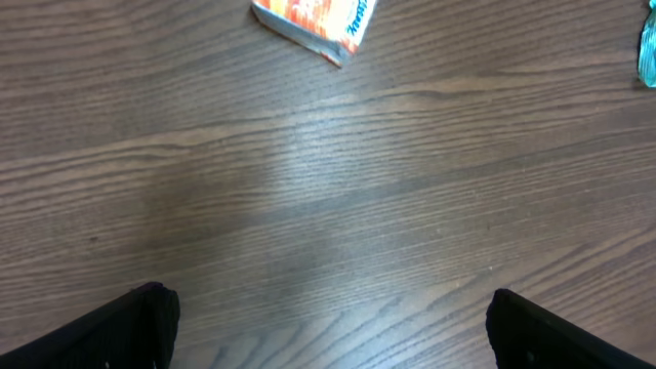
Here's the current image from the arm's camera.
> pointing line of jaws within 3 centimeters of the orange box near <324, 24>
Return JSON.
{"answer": false}
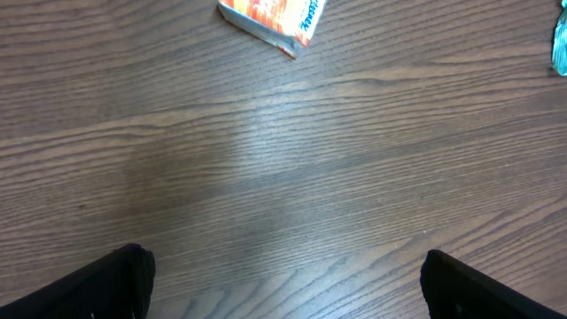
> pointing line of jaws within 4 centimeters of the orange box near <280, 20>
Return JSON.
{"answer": false}
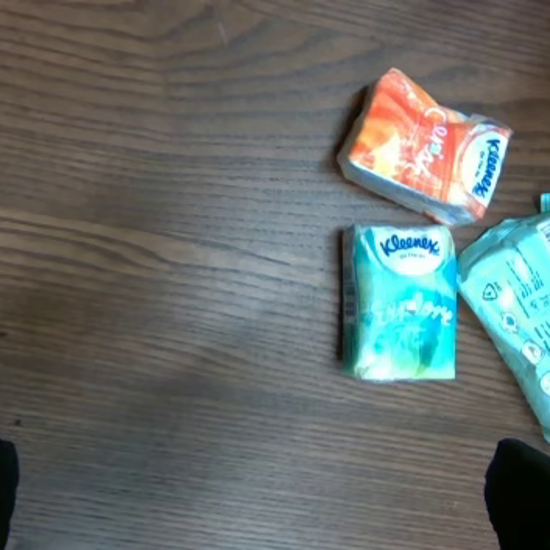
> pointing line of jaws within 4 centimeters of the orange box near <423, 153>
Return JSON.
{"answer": false}
